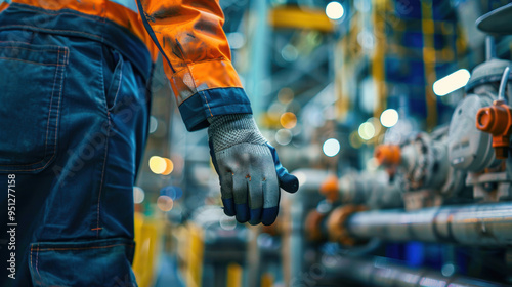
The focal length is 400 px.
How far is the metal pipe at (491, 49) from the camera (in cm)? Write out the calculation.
Edge pixels: (489, 35), (490, 60)
Physical size ~ 7.8 cm
Size in the image = sqrt((490 - 489)**2 + (60 - 35)**2) = 25 px
Depth = focal length * physical size / size in the image = 400 * 7.8 / 25 = 124.8 cm
